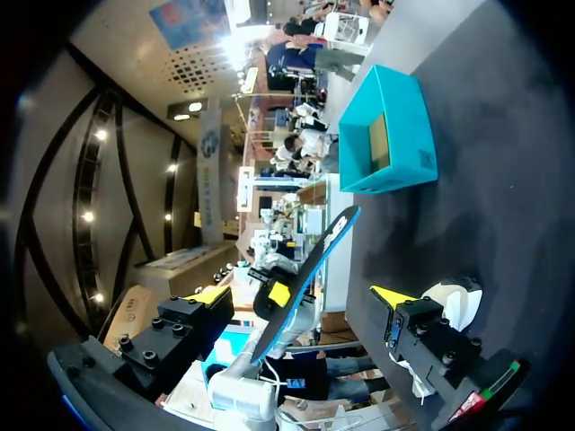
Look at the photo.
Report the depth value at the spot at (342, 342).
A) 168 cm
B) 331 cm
A
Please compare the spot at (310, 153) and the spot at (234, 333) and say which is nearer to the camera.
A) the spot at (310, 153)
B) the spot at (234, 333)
B
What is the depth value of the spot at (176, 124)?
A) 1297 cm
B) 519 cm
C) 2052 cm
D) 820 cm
B
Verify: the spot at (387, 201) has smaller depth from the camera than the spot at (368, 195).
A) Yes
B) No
A
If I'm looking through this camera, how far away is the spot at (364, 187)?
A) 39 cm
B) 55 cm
B
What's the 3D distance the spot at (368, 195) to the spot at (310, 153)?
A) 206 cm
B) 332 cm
A
